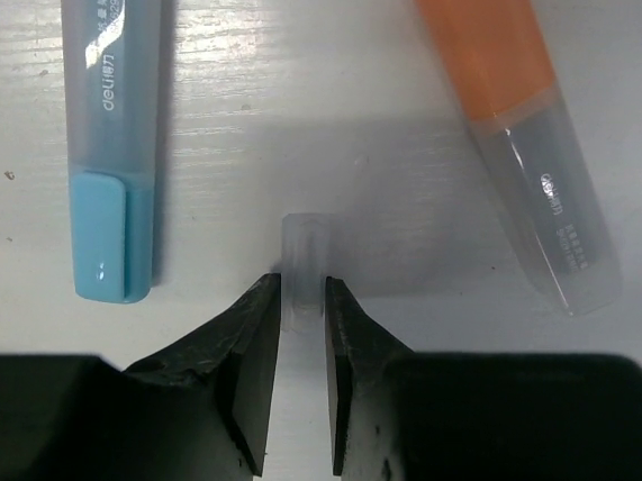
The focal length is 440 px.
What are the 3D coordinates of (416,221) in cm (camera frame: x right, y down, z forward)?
(3.0, -0.6, 14.1)

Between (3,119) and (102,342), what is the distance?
0.267ft

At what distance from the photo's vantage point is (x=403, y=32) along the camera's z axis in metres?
0.117

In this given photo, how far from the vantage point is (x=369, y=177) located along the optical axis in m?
0.134

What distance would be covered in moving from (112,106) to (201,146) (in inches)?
1.04

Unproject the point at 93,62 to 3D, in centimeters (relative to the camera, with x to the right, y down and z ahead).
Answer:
(-5.6, -4.4, 10.8)

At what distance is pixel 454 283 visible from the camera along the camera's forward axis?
0.151 meters

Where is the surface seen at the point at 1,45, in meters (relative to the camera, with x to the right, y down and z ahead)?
(-0.087, -0.053, 0.118)

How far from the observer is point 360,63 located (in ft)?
0.395

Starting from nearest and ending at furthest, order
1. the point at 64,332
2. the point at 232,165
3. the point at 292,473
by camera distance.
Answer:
the point at 232,165 < the point at 64,332 < the point at 292,473

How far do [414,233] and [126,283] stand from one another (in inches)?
3.59

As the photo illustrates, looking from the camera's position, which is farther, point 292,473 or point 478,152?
point 292,473

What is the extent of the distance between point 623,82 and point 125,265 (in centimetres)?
15.3

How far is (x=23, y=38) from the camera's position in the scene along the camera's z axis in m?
0.118

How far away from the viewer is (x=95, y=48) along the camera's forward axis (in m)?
0.107

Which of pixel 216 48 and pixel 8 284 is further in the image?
pixel 8 284

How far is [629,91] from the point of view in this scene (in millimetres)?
124

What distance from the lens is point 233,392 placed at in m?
0.083

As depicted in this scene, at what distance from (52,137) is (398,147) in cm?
10.3

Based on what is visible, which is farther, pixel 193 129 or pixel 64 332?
pixel 64 332

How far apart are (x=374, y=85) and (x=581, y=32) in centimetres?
5.7

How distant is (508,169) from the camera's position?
120 millimetres

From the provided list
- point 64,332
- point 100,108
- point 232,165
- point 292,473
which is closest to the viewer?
point 100,108
